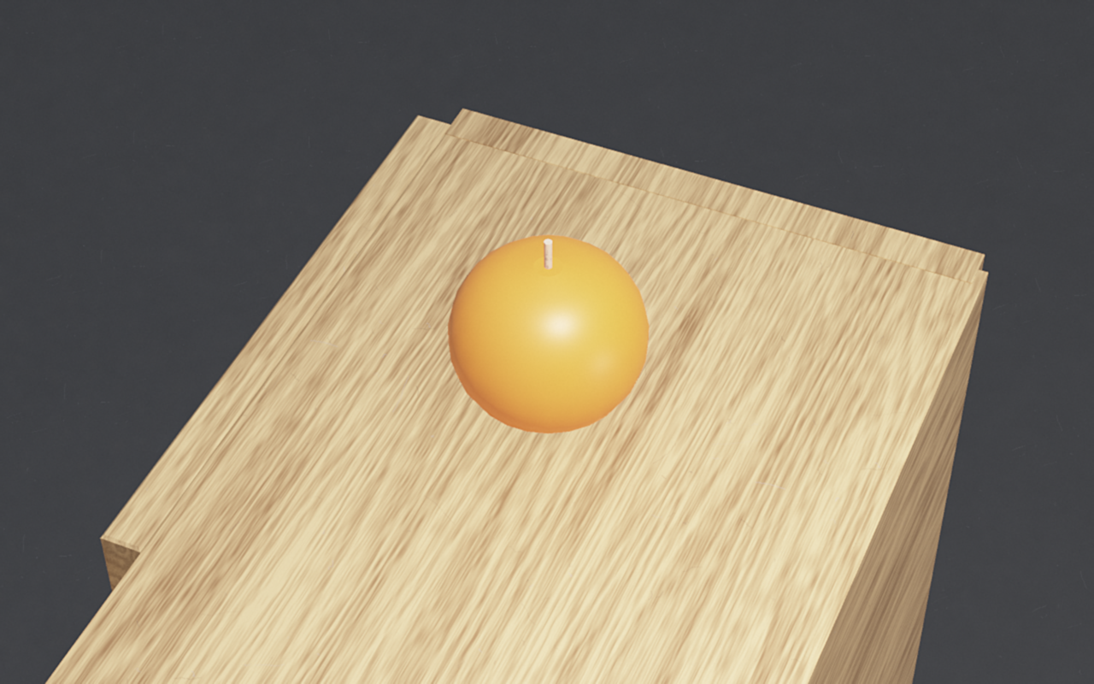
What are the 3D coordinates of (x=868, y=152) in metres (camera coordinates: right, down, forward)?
(0.376, -0.221, 2.657)

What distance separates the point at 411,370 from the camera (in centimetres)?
74.7

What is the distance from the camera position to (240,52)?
2.794m

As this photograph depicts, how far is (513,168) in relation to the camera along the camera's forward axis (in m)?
0.818

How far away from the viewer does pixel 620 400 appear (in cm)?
70.9

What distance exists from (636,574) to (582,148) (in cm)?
19.9

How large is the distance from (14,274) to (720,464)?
1.911 m

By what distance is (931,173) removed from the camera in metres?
2.630

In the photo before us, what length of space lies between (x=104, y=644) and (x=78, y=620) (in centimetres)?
154.9

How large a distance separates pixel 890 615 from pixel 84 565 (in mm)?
1536

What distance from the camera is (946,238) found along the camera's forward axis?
2552mm

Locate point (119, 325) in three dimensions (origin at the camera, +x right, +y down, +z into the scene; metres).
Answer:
(-0.463, -0.018, 2.457)

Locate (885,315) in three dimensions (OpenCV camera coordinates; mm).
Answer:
(114, -9, 765)

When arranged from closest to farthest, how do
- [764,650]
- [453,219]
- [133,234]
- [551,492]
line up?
[764,650] → [551,492] → [453,219] → [133,234]

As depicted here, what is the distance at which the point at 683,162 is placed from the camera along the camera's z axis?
2646 mm

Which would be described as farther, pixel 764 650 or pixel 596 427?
pixel 596 427

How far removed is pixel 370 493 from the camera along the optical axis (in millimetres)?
709

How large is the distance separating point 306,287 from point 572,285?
0.400ft

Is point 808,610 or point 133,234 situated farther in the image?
point 133,234

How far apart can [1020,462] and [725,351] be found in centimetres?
162.1

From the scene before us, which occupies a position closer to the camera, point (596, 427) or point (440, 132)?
point (596, 427)

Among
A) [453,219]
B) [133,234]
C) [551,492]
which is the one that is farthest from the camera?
[133,234]

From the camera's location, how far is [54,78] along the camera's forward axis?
2.759 m
